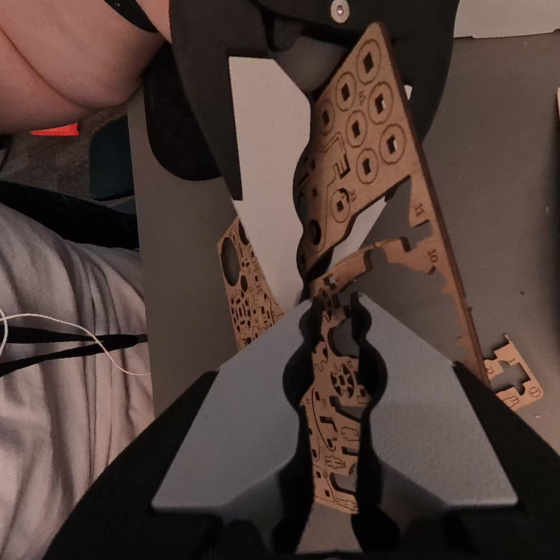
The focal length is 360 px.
### Has pixel <71, 503> got more than 20 inches of space between it and the camera?
no

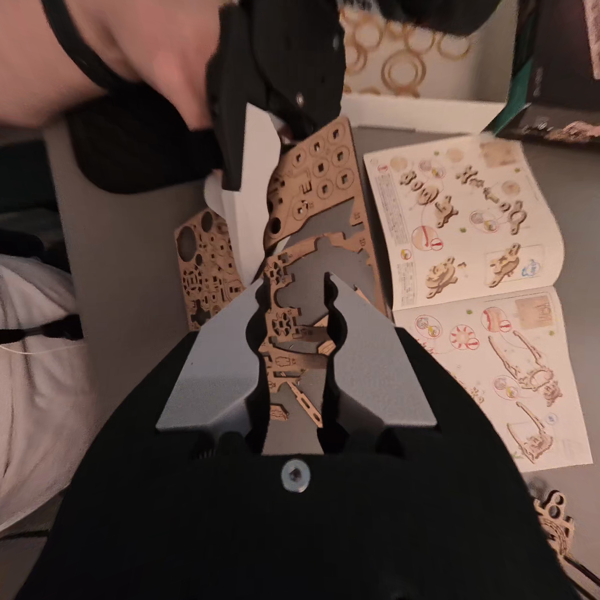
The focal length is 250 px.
### Has pixel <217, 298> got more than 10 inches of space between it and the camera?
no

